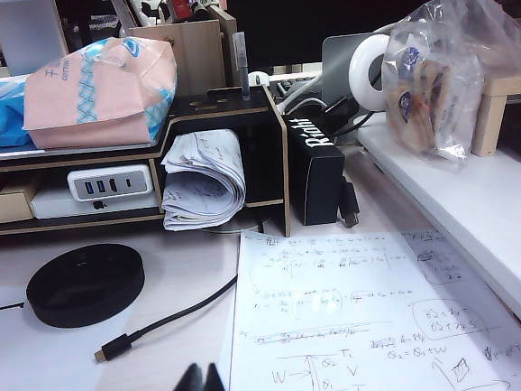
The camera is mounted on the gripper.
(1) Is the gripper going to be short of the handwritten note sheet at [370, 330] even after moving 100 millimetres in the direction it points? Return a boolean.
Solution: True
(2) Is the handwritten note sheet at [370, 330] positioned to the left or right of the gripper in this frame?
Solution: Right.
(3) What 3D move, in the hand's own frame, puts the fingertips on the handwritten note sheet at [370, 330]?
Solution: 100 millimetres to the right, 157 millimetres down and 156 millimetres forward.
